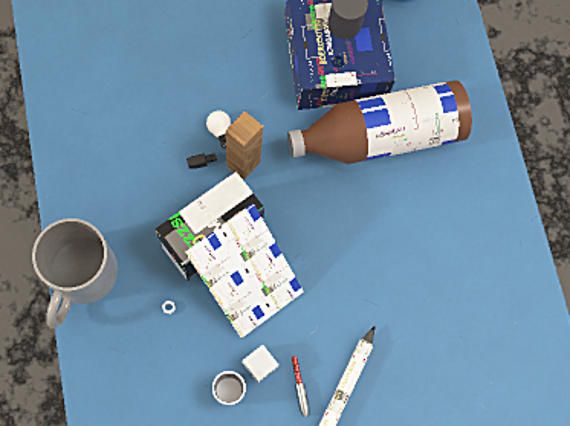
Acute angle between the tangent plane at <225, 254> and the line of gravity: 49°
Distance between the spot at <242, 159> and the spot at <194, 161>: 3 in
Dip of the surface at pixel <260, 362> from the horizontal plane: 0°
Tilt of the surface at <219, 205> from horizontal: 0°
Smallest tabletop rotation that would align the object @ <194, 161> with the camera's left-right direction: 15°
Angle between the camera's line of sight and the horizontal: 73°
